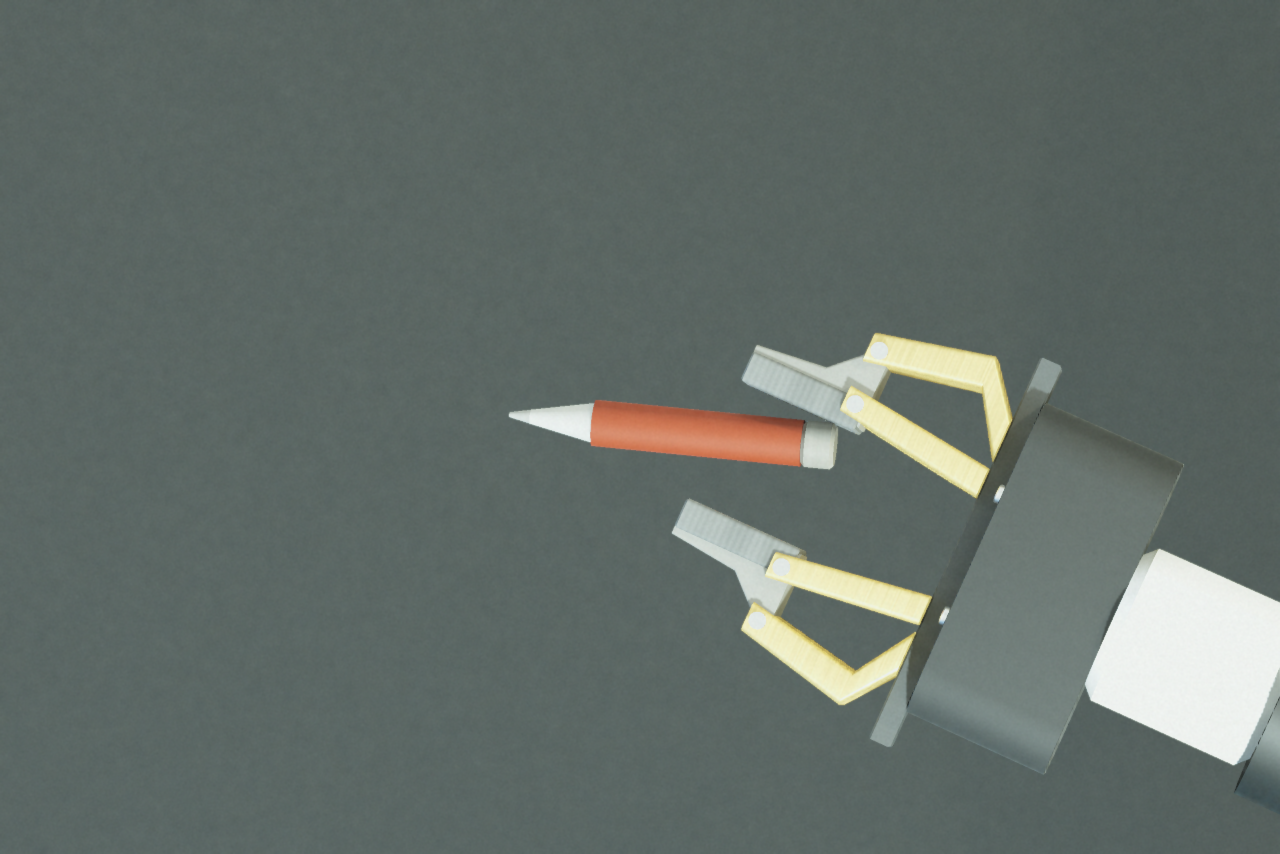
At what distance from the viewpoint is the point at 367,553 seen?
218.7 centimetres

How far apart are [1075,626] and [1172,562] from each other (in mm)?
30

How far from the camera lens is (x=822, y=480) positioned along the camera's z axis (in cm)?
218.9

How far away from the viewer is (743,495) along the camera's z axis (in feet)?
7.181

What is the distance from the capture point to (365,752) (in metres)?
2.185

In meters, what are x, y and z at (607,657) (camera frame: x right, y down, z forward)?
(-0.017, 0.122, 2.186)

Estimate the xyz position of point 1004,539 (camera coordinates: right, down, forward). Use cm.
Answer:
(9.2, 2.9, 105.0)

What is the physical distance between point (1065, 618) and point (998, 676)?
22 millimetres

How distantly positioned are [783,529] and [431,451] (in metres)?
0.191

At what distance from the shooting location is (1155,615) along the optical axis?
1.039m

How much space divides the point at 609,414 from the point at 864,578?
0.261 feet

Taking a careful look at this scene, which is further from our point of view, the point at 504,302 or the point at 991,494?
the point at 504,302

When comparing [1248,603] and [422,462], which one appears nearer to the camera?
[1248,603]

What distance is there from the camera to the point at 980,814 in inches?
86.04

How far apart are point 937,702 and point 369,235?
1.173 meters

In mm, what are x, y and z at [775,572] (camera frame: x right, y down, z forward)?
(35, 37, 1059)

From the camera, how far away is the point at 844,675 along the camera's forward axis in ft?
3.468

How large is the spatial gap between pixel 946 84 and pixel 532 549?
1.082 ft

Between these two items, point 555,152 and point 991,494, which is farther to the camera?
point 555,152

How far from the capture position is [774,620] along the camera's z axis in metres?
1.060

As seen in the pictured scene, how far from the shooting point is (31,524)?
2187 millimetres
